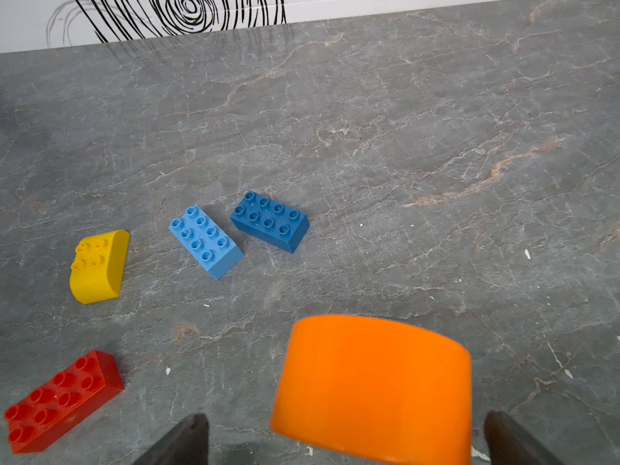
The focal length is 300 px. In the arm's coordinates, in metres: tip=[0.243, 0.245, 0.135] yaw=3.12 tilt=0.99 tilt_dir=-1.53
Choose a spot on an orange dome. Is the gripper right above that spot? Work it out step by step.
Orange dome: at (374, 394)
Spot straight below the gripper: (350, 429)
Error right in the image ≈ 0.008 m
Error up in the image ≈ 0.007 m
Image right, in the arm's axes = (cos(yaw), sin(yaw)) = (cos(3.12), sin(3.12)) = (-1.000, 0.022)
Image up, in the arm's axes = (-sin(yaw), cos(yaw)) = (-0.022, -1.000)
Move = error right × image right + error up × image up = 0.008 × (-1.000, 0.022) + 0.007 × (-0.022, -1.000) = (-0.008, -0.007) m
New position = tip + move = (0.243, 0.245) + (-0.008, -0.007) = (0.235, 0.238) m
Length of the move = √((-0.008)² + (-0.007)²) = 0.011 m
Lined up (within 0.02 m)? 0.011 < 0.02, so yes
